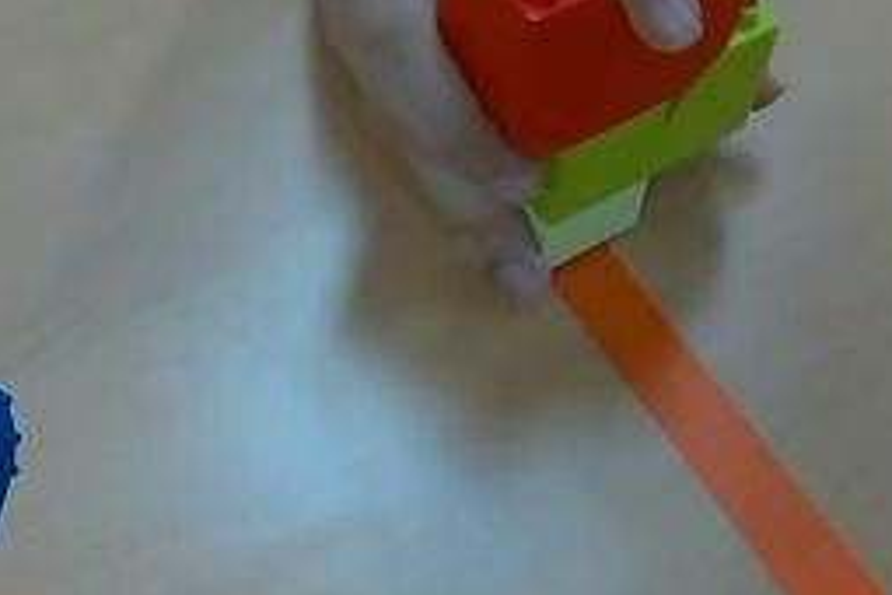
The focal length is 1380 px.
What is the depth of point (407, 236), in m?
0.358
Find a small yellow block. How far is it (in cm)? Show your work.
Position in the image: (711, 106)
Edges: (667, 167), (780, 19)
Size in the image = sqrt((780 - 667)^2 + (167 - 19)^2) = 186 px
Real size ≈ 4.5 cm
Depth = focal length * real size / size in the image = 1380 * 4.5 / 186 = 33.4 cm
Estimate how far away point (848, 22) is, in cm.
40.6
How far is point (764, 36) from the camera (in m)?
0.327
